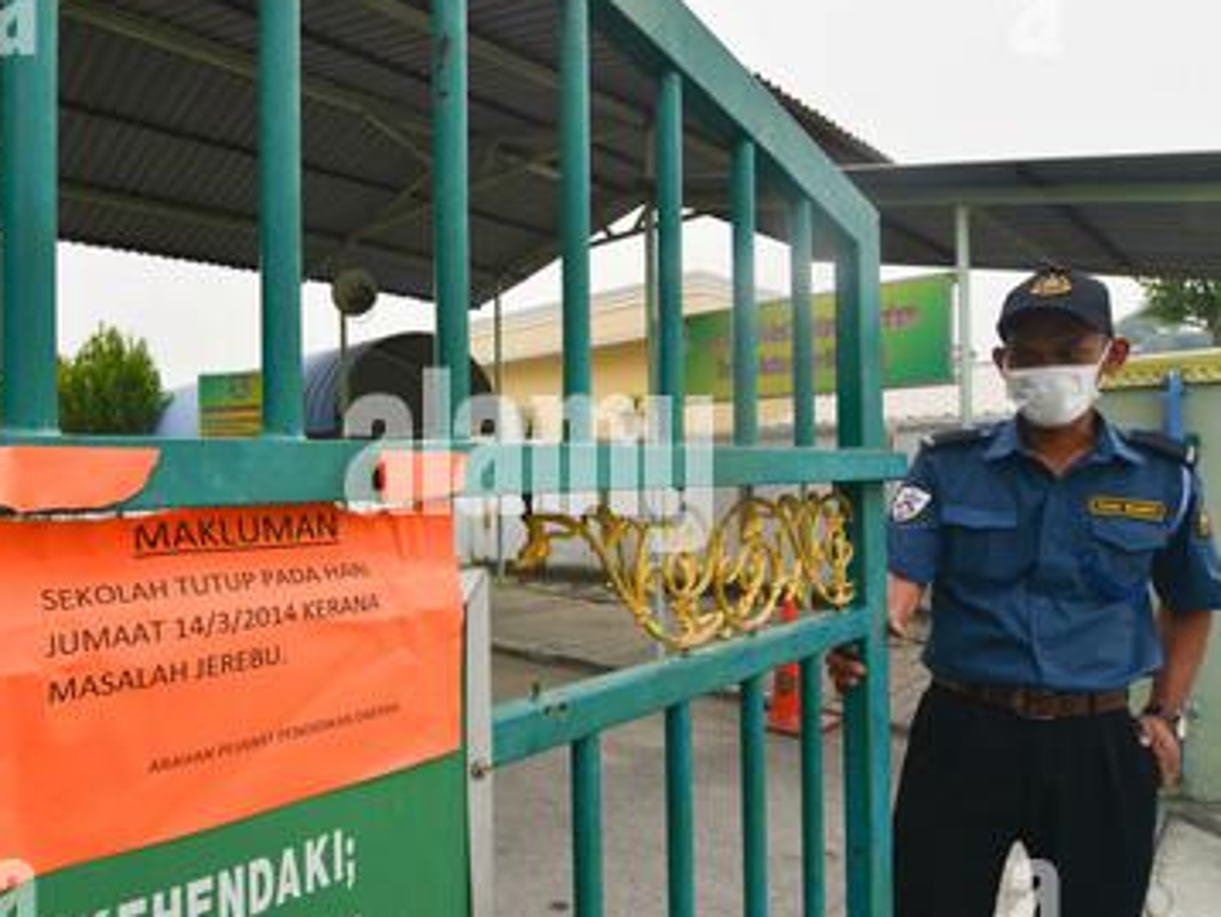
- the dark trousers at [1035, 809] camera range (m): 1.81
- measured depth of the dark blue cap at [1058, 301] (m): 1.79
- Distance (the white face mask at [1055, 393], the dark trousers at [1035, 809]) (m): 0.65
